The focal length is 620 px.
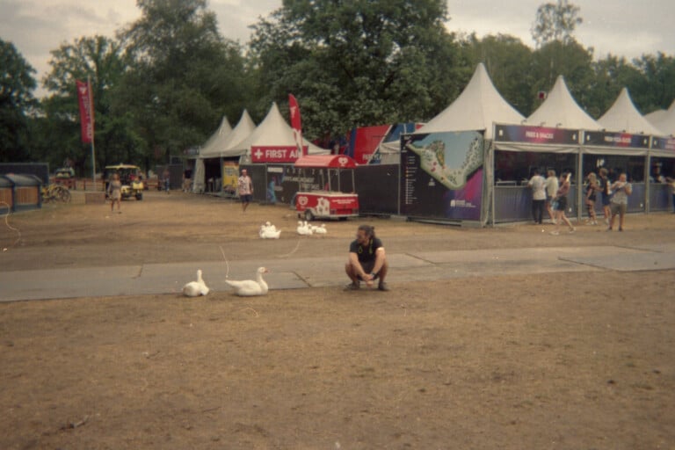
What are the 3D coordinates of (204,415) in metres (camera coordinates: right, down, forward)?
(-1.02, 1.46, 4.76)

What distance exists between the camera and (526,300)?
29.5 feet

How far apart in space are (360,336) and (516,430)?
285 centimetres

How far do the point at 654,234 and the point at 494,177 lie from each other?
209 inches

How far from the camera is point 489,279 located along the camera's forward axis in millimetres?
10719

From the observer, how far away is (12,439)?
4320 mm

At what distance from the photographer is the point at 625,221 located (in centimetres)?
2284

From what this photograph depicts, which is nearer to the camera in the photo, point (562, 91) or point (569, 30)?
point (562, 91)

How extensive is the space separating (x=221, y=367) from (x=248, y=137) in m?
32.5

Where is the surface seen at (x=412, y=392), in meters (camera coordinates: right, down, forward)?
(0.64, 1.42, 5.25)

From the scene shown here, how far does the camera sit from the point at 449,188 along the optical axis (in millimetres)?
21031

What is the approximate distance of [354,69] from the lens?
38.4 metres

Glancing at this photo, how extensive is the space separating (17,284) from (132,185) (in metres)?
30.6

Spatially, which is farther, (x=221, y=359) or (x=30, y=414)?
(x=221, y=359)

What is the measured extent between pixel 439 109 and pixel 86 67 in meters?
54.5

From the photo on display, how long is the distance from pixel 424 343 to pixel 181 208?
2632 centimetres

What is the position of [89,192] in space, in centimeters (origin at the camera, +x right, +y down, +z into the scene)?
(-1487, -192, 3719)

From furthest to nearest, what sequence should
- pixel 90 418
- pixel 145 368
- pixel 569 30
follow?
pixel 569 30, pixel 145 368, pixel 90 418

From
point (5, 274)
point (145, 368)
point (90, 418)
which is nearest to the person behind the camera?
point (90, 418)

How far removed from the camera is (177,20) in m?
52.3

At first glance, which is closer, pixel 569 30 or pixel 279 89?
pixel 279 89

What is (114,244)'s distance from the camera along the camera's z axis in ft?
52.9

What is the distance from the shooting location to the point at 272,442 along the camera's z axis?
4246 mm
